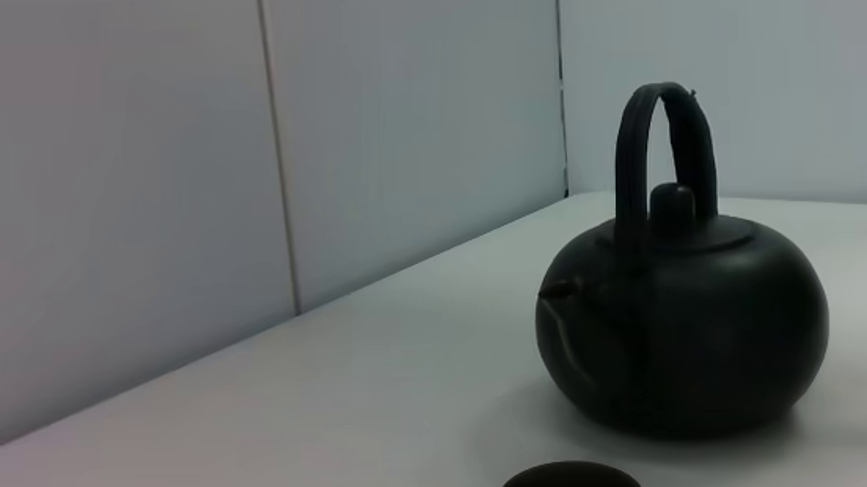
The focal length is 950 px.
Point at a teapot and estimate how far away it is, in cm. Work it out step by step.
Pixel: (691, 324)
Endpoints: (589, 229), (827, 343)
Apparent size = sqrt((827 - 589)^2 + (343 - 229)^2) = 264 px
Physical size ≈ 11.7 cm
Distance = focal length * physical size / apparent size = 950 * 11.7 / 264 = 42.1 cm
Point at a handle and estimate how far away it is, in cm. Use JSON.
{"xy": [633, 162], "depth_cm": 40.1}
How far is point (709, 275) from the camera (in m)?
0.40
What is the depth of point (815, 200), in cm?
86.5
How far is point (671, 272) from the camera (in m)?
0.40
